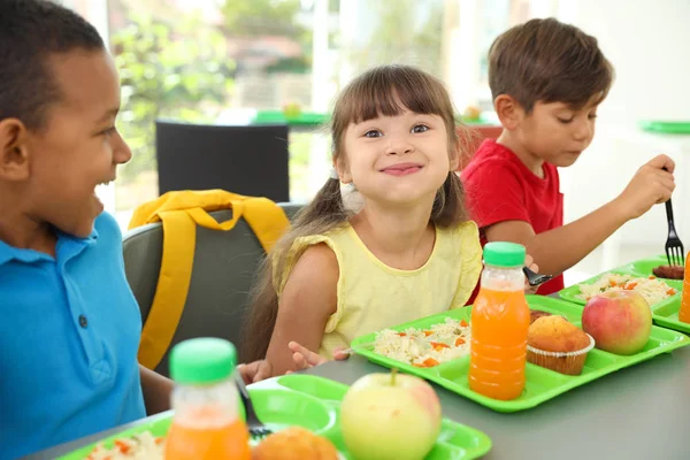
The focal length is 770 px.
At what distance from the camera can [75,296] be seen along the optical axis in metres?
1.04

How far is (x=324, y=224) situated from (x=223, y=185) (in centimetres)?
122

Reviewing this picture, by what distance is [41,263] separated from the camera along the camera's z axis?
1021mm

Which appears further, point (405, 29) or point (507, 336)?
point (405, 29)

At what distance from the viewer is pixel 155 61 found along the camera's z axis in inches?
195

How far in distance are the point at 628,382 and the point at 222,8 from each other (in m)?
4.31

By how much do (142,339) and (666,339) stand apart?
3.00ft

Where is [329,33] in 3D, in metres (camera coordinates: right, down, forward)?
(-0.10, -1.25, 4.91)

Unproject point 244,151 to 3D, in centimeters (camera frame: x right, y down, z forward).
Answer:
(-34, -26, 259)

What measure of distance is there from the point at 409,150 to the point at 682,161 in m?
3.05

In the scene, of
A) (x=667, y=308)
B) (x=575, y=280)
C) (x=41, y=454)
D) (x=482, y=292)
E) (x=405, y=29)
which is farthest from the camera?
(x=405, y=29)

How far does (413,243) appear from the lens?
1495mm

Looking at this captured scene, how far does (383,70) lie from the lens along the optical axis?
1.41m

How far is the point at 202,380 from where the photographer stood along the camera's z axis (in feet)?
1.82

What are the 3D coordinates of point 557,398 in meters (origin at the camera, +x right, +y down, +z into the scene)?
(0.26, 0.21, 0.95)

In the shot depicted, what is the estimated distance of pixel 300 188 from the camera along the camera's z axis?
210 inches

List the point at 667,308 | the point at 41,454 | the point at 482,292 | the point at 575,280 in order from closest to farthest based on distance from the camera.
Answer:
the point at 41,454
the point at 482,292
the point at 667,308
the point at 575,280

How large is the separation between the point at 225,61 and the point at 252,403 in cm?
441

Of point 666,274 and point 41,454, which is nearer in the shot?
point 41,454

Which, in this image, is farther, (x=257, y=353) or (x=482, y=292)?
(x=257, y=353)

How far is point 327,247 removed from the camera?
1.43 metres

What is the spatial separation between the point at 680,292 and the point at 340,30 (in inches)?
150

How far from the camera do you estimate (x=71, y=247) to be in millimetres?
1069
